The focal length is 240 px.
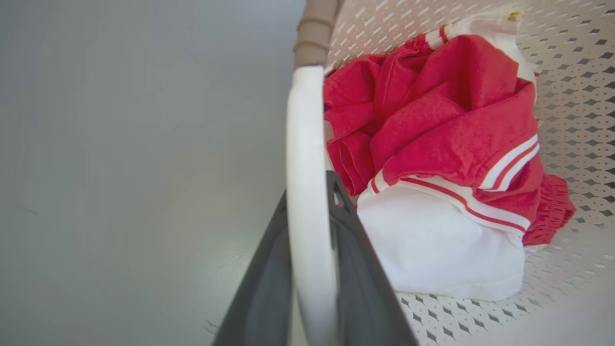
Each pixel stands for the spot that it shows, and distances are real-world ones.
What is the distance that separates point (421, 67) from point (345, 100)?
0.181 feet

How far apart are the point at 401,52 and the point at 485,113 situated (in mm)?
69

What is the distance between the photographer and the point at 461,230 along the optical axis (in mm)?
140

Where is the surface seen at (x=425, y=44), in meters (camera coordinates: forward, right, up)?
(0.162, 0.083, 0.084)

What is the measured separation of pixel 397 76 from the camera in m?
0.158

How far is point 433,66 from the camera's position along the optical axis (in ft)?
0.488

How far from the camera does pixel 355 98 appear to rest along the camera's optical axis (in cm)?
17.2

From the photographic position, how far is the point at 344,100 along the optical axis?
0.172m

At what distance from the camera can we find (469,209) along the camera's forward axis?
0.136m

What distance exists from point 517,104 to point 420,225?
87mm

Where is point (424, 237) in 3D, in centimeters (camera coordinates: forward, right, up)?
(14.2, 7.2, -4.4)

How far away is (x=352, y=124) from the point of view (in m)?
0.169

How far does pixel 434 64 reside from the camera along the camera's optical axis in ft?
0.488

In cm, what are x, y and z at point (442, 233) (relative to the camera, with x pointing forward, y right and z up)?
(14.0, 8.2, -4.1)

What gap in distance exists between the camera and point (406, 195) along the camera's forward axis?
5.51 inches
